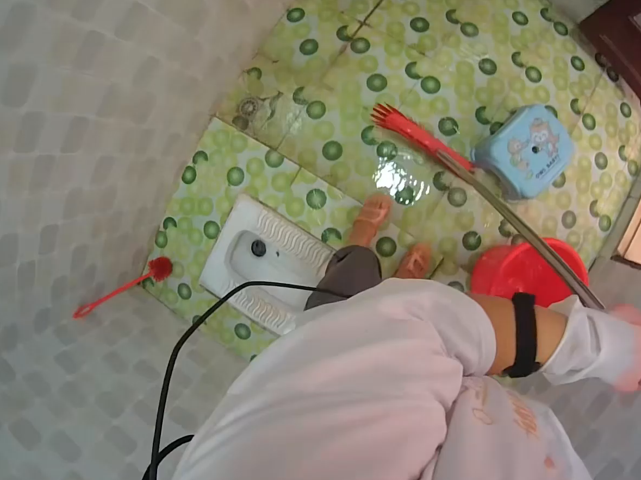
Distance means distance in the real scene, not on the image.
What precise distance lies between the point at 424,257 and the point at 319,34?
948 millimetres

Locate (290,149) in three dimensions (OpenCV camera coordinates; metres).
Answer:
(-0.117, -0.335, 1.209)

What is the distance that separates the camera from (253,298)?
133.2 cm

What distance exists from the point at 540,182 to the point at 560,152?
13.4cm

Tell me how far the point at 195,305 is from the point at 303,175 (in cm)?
72.5

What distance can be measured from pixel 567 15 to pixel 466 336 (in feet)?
4.931

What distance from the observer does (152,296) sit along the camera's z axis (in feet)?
4.490

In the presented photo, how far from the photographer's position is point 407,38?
3.474ft

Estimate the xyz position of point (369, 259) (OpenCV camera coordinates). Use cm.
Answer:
(11.1, 4.5, 75.6)

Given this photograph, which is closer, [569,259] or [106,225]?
[569,259]

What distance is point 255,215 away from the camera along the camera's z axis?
1265 millimetres

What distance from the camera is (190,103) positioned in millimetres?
1066

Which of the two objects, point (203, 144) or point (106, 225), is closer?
point (106, 225)

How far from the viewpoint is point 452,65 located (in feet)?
3.441

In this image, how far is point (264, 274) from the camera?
1.388 metres

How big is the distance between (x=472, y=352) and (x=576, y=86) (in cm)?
137.7

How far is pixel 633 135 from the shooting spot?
910 mm

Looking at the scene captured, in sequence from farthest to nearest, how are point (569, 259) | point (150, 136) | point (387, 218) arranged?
1. point (387, 218)
2. point (150, 136)
3. point (569, 259)

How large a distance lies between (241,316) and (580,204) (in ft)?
4.845

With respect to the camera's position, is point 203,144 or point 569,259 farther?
point 203,144

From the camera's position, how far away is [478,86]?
1048 millimetres

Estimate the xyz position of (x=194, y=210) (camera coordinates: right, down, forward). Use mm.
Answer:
(-520, -121, 1299)

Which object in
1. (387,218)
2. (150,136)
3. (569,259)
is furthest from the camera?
(387,218)
